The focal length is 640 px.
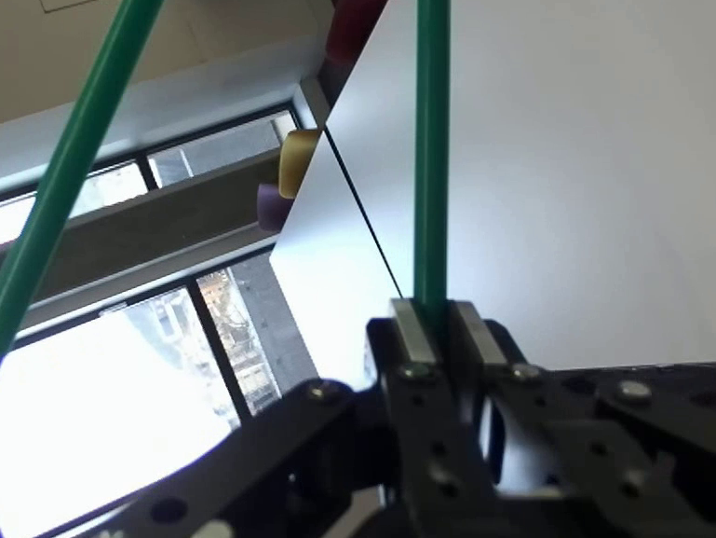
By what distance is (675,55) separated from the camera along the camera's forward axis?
0.709 metres

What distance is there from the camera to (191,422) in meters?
3.483

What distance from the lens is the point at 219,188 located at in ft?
11.059

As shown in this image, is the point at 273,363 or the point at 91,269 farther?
the point at 273,363

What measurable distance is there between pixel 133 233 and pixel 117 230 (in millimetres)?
81

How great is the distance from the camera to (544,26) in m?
0.866

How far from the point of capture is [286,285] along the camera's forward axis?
301.3 cm

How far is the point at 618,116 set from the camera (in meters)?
0.811

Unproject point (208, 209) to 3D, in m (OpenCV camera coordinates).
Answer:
(-0.801, -0.317, 3.340)

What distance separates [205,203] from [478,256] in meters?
2.354

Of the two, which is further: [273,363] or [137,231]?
[273,363]

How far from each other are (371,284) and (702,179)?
122.4cm

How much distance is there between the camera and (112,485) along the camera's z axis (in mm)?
3329

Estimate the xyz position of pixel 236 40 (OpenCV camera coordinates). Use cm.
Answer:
(-60.9, -113.5, 312.3)

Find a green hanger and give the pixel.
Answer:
[432,134]

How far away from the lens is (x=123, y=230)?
3.215 meters

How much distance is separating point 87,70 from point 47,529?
92.09 inches

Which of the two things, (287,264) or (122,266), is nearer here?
(287,264)
